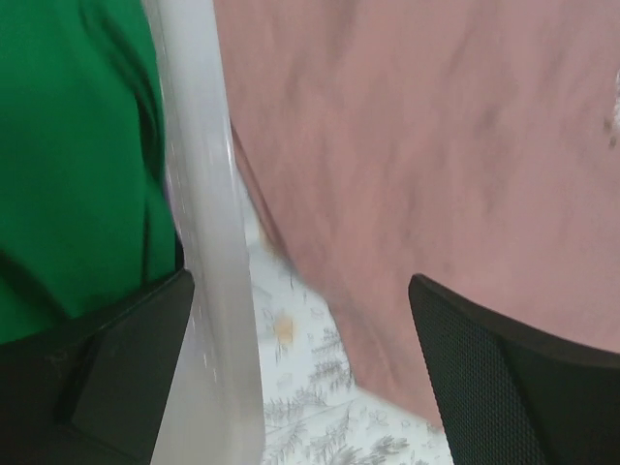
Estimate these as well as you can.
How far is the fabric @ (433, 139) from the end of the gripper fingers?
Looks like 6.2 inches.
